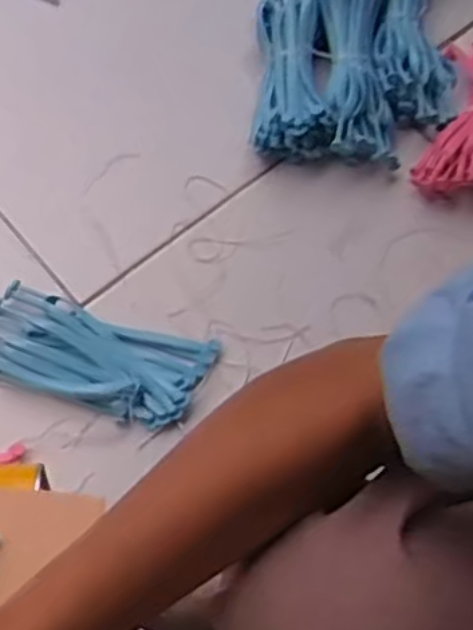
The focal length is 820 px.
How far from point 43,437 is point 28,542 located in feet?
0.876

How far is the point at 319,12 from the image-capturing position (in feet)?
2.743

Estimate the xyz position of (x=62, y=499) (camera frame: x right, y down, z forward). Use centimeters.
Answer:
(-9.7, 10.3, 44.5)

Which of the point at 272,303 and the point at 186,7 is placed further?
the point at 186,7

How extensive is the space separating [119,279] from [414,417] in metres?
0.490

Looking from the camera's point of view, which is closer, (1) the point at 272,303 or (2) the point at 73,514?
(2) the point at 73,514

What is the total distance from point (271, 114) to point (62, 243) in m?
0.228

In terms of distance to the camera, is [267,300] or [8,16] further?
[8,16]

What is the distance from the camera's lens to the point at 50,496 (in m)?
0.444

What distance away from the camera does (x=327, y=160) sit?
2.689ft

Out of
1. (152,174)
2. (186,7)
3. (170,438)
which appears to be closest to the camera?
(170,438)

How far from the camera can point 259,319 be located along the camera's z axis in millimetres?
761

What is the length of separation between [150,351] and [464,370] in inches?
17.96

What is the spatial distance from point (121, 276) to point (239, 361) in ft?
0.447

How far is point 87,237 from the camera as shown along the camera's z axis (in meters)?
0.767

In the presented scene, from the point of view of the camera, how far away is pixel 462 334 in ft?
1.012

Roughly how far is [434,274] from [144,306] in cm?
27.3

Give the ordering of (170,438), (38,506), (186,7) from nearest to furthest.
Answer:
(38,506) → (170,438) → (186,7)

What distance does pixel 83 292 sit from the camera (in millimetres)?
760

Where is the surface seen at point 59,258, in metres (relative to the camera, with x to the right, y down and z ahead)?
(-0.166, -0.054, 0.759)

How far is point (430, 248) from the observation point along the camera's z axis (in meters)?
0.810

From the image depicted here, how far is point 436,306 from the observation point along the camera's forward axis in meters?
0.327

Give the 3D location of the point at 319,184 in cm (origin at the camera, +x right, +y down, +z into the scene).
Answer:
(7.8, -12.5, 82.3)
